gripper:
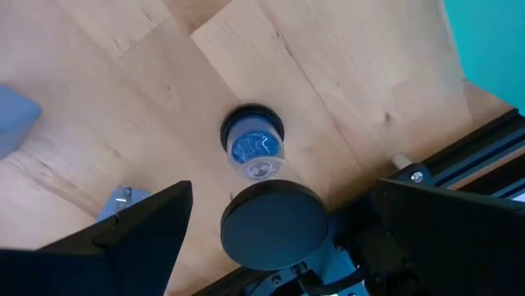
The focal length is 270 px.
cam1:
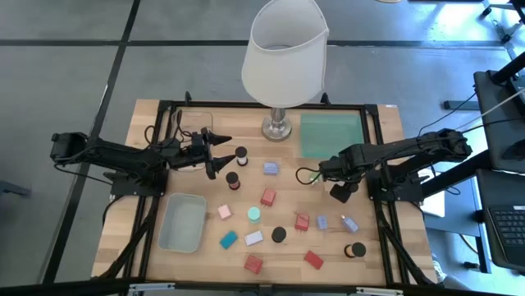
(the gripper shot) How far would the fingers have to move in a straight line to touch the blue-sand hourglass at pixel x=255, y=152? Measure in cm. 6.2 cm
